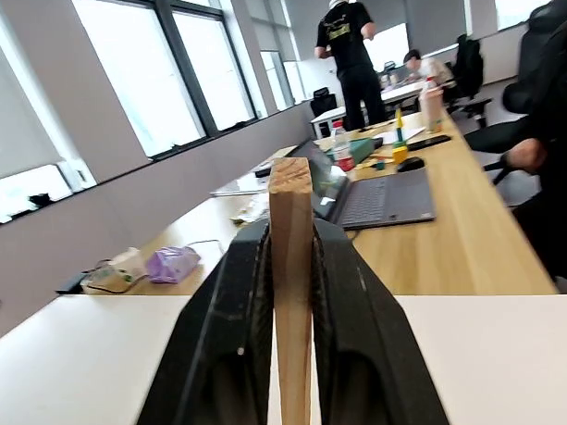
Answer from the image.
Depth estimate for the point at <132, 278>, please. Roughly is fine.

From where the picture was taken, the point at <132, 278> is about 836 millimetres away.

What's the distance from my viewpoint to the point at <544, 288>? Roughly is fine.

The point at <544, 288> has a depth from the camera of 382 millimetres.

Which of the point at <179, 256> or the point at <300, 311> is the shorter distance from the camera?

Between the point at <179, 256> and the point at <300, 311>, the one more in the foreground is the point at <300, 311>.

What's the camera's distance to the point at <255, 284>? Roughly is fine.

The z-distance from the camera to the point at <255, 284> is 66 millimetres.

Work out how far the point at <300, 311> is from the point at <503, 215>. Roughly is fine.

The point at <300, 311> and the point at <503, 215> sit about 643 millimetres from each other.

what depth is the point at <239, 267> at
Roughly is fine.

Measured from the camera, the point at <239, 267> is 72 millimetres away.

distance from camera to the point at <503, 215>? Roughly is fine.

The distance between the lens and the point at <503, 215> is 561 millimetres.

